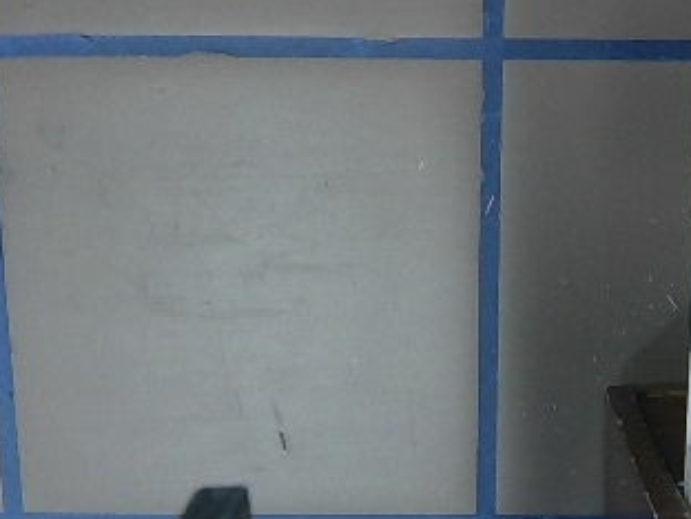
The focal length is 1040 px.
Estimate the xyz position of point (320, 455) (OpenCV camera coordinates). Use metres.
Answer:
(-0.012, 0.098, 0.526)

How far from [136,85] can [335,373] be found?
0.17m

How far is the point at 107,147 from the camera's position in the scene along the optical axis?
20.05 inches

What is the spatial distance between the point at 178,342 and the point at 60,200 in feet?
0.29

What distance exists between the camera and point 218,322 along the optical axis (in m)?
0.52

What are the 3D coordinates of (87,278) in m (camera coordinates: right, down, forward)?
(-0.123, 0.009, 0.523)

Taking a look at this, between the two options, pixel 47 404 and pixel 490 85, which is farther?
pixel 47 404

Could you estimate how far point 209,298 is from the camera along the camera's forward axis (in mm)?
518

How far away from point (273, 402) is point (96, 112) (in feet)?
0.53

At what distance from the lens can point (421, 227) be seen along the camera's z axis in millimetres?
497

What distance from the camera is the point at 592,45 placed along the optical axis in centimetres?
47.1

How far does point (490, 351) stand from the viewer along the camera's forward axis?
0.51m

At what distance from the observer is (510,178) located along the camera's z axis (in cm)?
48.8

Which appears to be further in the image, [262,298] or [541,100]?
[262,298]

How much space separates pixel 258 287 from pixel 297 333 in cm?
3.0

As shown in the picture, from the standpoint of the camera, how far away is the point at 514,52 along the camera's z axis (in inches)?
18.74

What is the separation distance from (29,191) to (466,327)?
21.8cm

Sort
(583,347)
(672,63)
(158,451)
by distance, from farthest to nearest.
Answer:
(158,451), (583,347), (672,63)

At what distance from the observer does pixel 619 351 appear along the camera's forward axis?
0.50 m

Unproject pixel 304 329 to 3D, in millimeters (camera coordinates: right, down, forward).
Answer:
(-19, 34, 515)

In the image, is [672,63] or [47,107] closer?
[672,63]

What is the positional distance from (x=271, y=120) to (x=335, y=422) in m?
0.15

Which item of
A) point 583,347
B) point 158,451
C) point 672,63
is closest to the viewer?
point 672,63
